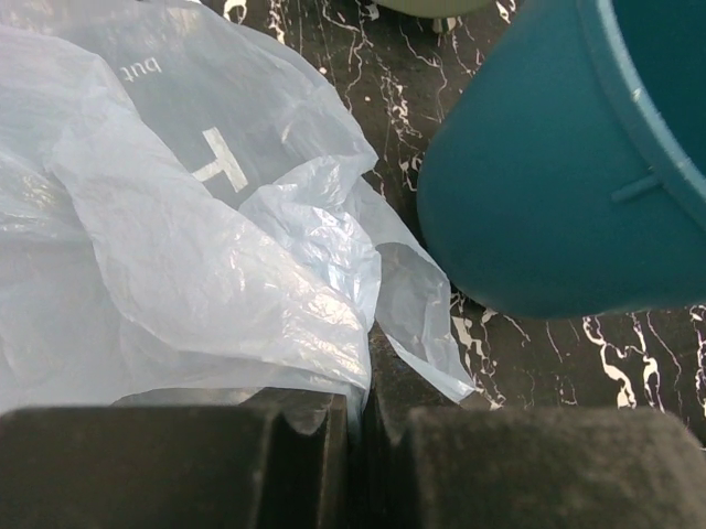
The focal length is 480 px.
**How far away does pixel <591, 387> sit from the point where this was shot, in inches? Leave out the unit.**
17.6

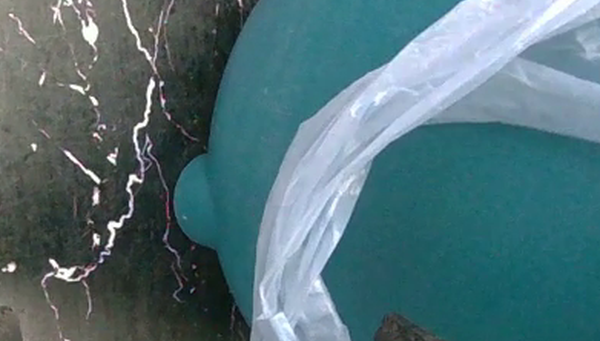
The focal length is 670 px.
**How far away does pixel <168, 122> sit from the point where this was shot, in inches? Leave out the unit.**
9.6

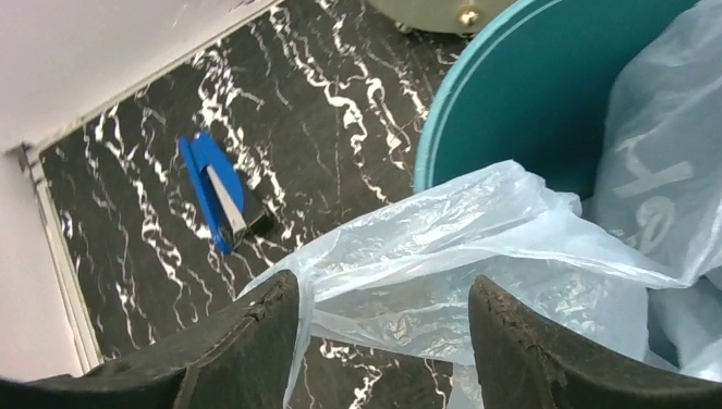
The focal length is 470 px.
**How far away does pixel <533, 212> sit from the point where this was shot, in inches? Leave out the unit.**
6.6

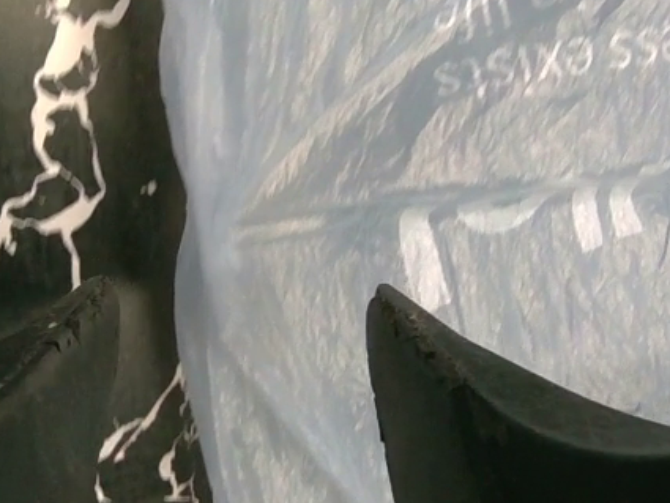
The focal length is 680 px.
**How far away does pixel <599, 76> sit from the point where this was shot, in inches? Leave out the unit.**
7.6

